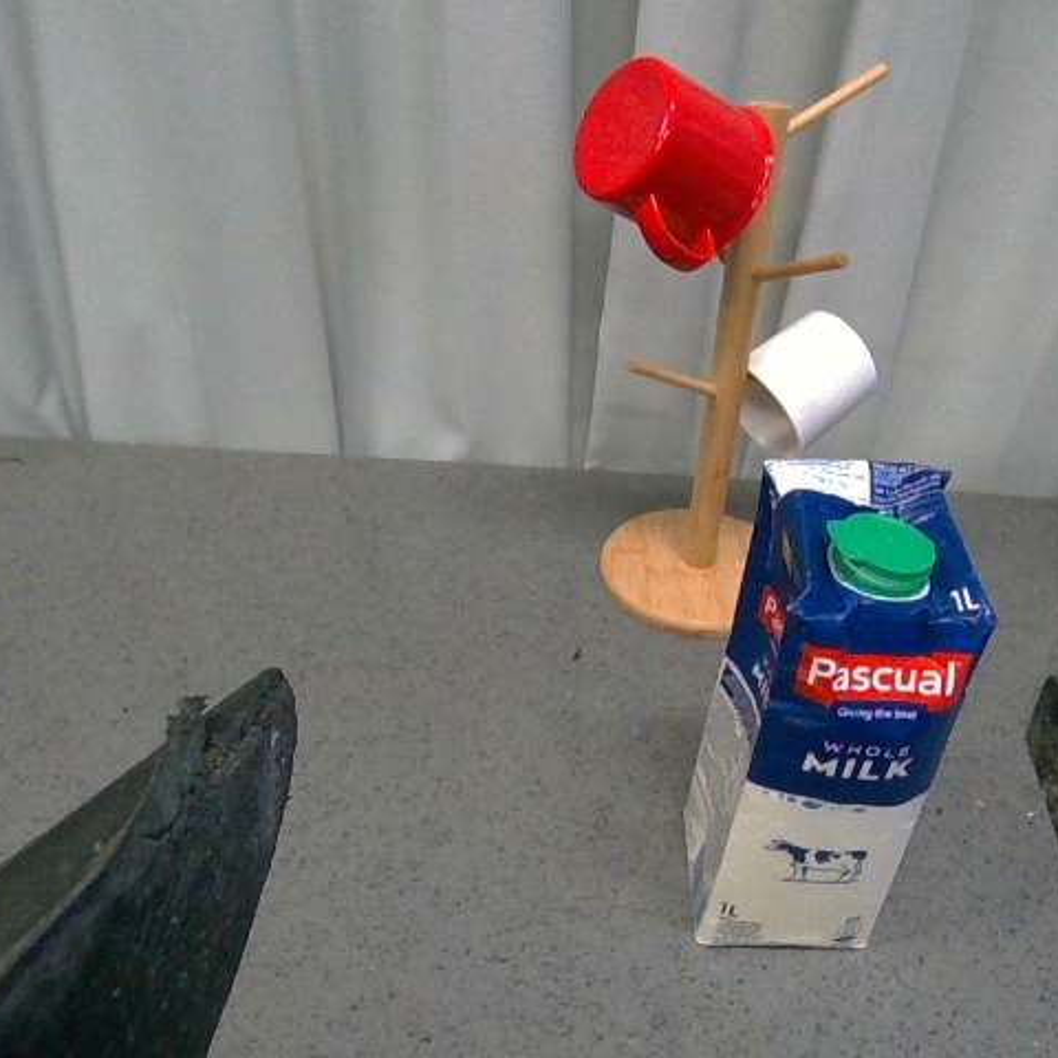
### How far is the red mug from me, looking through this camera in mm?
The depth is 388 mm.

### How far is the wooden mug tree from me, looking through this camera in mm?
The depth is 585 mm.

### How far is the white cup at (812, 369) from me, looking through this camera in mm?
The depth is 508 mm.

